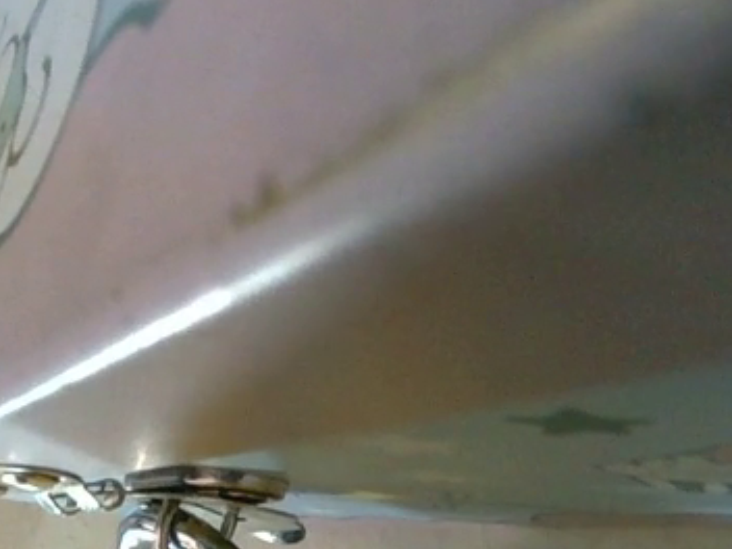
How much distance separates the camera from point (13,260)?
2.2 inches
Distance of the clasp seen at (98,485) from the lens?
3.1 inches
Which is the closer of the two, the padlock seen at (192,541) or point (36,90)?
Point (36,90)
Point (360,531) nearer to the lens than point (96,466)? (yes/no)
No
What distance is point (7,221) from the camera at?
2.4 inches
